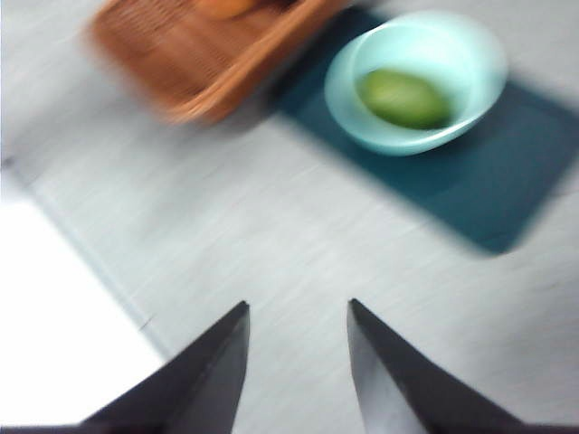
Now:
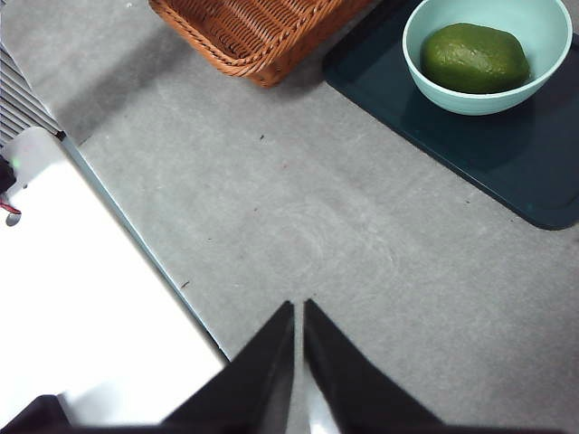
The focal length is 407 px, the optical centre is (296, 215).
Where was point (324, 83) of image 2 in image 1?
[271, 118]
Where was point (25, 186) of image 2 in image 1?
out of view
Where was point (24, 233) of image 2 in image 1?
out of view
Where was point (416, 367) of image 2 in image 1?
hidden
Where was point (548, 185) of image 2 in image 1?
[479, 214]
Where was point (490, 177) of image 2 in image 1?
[427, 208]
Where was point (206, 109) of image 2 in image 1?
[156, 146]
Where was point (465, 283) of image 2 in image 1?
[409, 311]
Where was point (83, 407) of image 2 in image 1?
out of view
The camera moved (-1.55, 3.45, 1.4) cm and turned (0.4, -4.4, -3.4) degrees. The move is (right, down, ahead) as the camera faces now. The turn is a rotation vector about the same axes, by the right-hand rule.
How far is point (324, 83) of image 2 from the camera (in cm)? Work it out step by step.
Match in image 1: (271, 118)
Lens distortion: small
Corrected for the turn = (271, 118) rotated by (-0.4, 4.4, 3.4) degrees = (308, 121)
Parallax in y = 121 - 83 = 38 px
Pixels from centre = 121 - 215 = -94 px
Depth = (focal length × move down - pixels from centre × move ahead) / parallax = (407 × 3.45 - (-94) × 1.4) / 38 = (1404.15 - (-131.6)) / 38 = 1535.75 / 38 = 40.4 cm
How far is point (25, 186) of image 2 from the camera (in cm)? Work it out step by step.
Match in image 1: out of view, so can't triangulate
Estimated depth ≈ 45.3 cm
